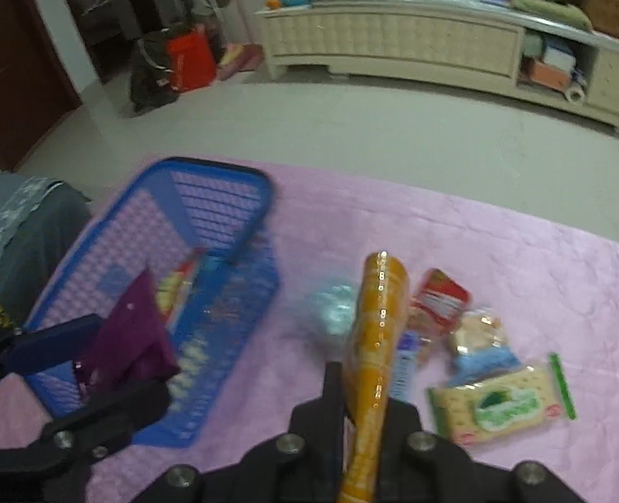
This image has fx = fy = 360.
closest between the red packet at (442, 298) and the spot at pixel (339, 114): The red packet at (442, 298).
est. distance the bluish wrapper at (334, 310) to the spot at pixel (339, 114): 1165 mm.
the green-labelled cracker pack at (504, 403) depth value: 245 mm.
